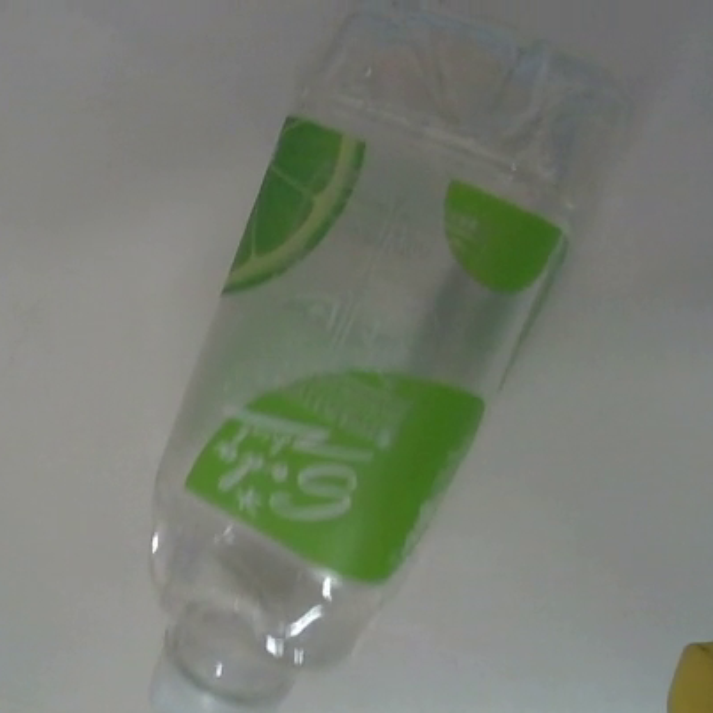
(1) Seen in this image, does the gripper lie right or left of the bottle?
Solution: left
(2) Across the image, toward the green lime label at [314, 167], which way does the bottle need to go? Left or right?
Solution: left
